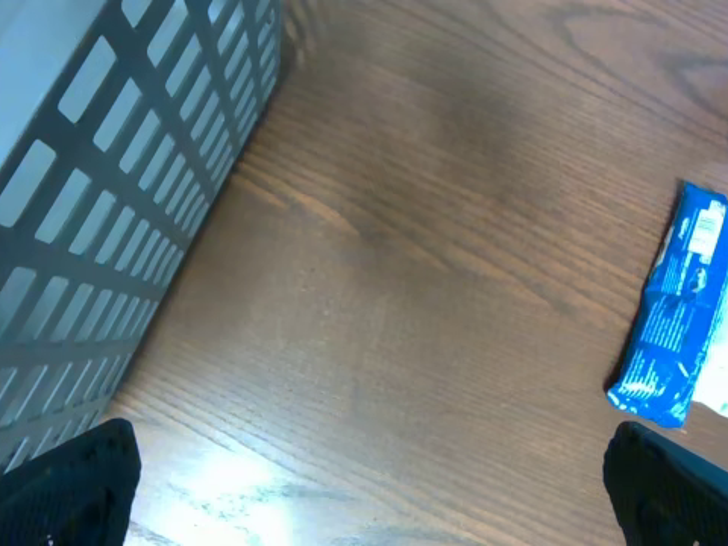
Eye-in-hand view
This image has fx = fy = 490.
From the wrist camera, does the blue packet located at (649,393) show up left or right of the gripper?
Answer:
Right.
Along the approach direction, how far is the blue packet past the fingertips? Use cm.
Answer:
Approximately 22 centimeters.
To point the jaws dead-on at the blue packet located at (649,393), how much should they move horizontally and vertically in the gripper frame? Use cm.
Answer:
Right: 21 centimeters, down: 17 centimeters.
